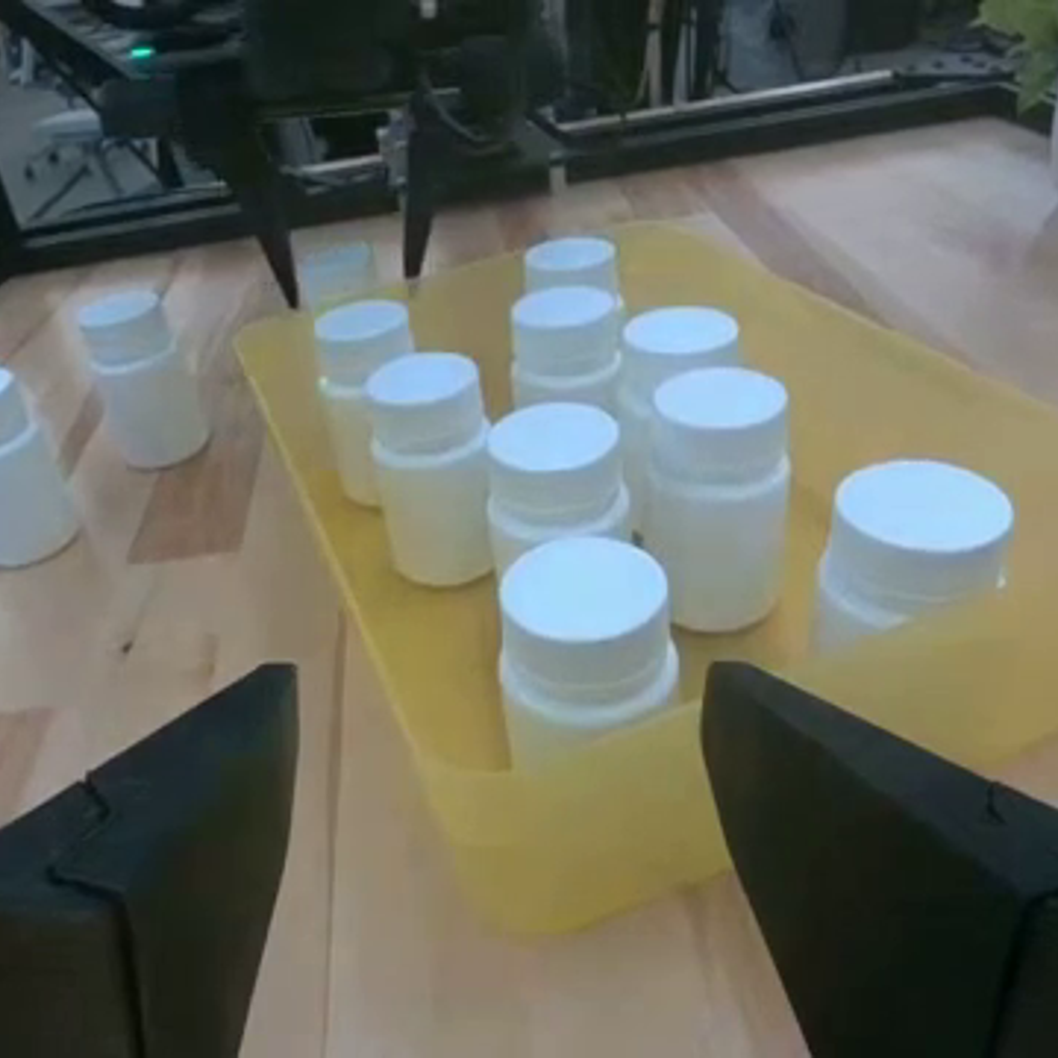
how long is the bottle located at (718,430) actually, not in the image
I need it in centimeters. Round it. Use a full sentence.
Judging from the image, the bottle located at (718,430) is about 8 cm long.
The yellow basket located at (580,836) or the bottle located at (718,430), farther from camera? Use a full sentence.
In this photo, of the yellow basket located at (580,836) and the bottle located at (718,430), the more distant one is the bottle.
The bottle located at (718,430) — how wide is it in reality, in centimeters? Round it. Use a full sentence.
Side to side, the width of the bottle located at (718,430) is about 4 cm.
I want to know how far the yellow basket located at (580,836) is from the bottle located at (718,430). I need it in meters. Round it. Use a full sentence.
In the real scene, the yellow basket located at (580,836) and the bottle located at (718,430) are separated by 0.11 m, point to point.
